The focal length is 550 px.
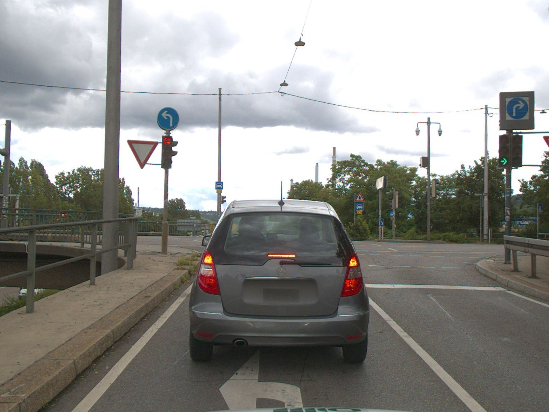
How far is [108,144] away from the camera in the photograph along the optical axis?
11.5m

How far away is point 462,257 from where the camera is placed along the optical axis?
750 inches

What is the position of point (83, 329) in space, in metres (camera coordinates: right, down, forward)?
(-2.03, 1.25, 5.95)

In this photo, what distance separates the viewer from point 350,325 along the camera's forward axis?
5.00 meters

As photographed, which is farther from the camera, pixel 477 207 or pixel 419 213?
pixel 419 213

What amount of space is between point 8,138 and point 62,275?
89.4 ft

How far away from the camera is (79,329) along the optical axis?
592 cm

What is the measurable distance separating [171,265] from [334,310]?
8.20 metres

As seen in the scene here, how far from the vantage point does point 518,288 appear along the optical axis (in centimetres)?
1099

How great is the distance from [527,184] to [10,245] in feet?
160

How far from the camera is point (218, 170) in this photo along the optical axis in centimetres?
4636

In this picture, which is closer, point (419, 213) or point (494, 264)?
point (494, 264)

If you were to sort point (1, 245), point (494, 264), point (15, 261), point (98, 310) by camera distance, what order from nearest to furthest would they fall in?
point (98, 310)
point (494, 264)
point (1, 245)
point (15, 261)

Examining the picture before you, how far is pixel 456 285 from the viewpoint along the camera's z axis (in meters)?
11.3

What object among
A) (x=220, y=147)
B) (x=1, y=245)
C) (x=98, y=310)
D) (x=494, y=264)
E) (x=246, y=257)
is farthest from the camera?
(x=220, y=147)

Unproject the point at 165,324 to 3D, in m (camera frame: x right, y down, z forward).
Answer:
(-1.38, 1.43, 7.04)

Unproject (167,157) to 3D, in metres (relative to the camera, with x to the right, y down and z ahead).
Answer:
(-2.91, -1.25, 15.11)

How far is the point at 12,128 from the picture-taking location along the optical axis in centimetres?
4154

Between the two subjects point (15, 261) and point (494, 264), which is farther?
point (15, 261)

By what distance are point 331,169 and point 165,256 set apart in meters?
63.5

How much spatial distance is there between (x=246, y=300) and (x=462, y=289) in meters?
6.95

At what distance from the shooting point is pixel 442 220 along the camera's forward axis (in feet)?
164

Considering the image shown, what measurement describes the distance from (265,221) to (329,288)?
1585 mm
